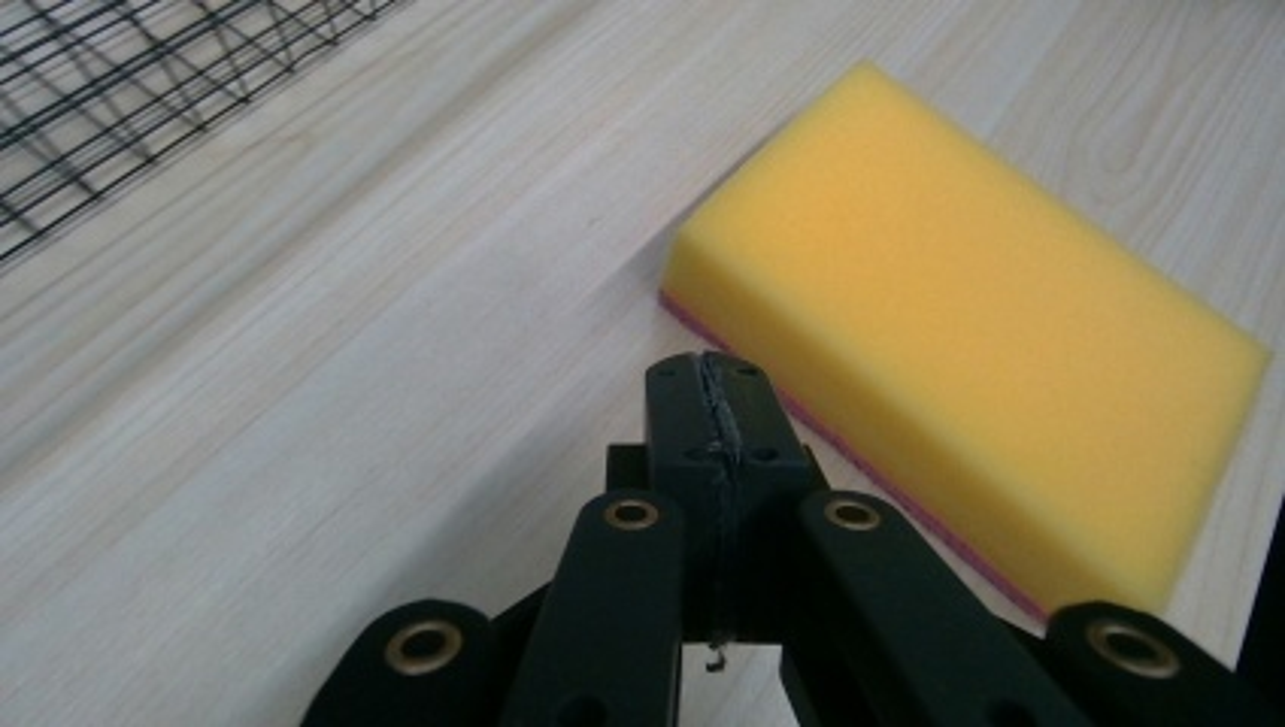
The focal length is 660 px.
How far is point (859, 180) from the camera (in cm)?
13.9
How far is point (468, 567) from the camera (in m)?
0.127
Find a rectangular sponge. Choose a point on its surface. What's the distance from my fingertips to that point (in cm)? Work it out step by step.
Where the fingertips would meet: pixel (698, 407), depth ≈ 11.4 cm
Rectangular sponge: pixel (1001, 361), depth ≈ 12.6 cm
Forward = object depth − fingertip depth = 12.6 − 11.4 = 1.2 cm
Right of the fingertips ≈ 5.9 cm
Down from the fingertips ≈ -0.8 cm
Straight-line distance = √(forward² + right² + down²) = √(1.2² + 5.9² + (-0.8)²) = 6.1 cm
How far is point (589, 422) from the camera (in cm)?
14.2
